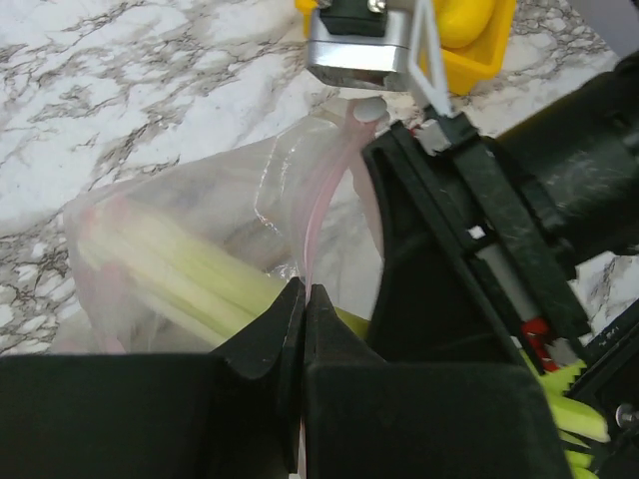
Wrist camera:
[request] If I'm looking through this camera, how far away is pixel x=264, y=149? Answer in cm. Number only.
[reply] 43.7
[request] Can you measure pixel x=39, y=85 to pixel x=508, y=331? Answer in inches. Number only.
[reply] 20.6
